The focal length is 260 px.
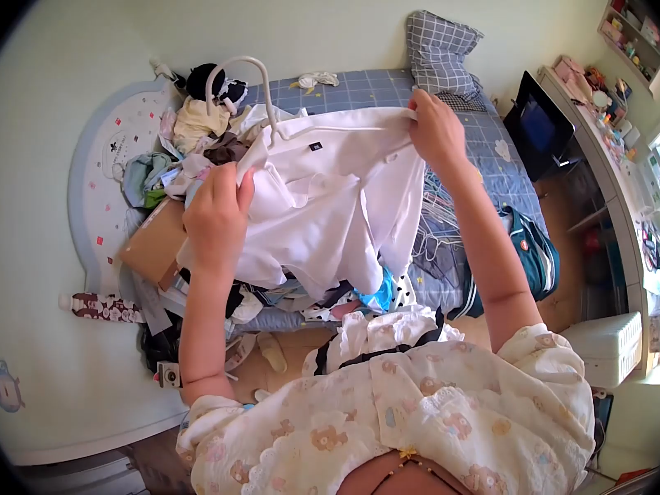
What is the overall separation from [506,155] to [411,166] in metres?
1.200

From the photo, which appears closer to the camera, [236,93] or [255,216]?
[255,216]

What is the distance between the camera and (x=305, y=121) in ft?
0.893

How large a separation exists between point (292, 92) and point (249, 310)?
129.2cm

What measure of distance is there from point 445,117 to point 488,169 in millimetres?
1075

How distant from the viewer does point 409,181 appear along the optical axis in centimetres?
45.5

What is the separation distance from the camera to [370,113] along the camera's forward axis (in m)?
0.292

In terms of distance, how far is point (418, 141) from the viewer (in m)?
0.306

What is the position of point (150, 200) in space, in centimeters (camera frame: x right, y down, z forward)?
(-87.2, -23.1, 99.1)

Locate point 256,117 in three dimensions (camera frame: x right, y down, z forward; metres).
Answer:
(-0.412, -0.725, 1.248)

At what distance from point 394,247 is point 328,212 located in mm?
376

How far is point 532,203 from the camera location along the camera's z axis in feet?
3.369

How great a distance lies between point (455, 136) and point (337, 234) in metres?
0.305

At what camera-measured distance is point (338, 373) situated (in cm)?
34.3

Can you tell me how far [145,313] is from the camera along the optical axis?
3.026 ft

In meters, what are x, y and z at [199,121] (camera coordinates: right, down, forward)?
(-0.761, -0.728, 1.200)

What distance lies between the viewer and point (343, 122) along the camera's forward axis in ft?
0.950

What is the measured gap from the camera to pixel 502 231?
11.48 inches

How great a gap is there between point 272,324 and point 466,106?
1.623 metres
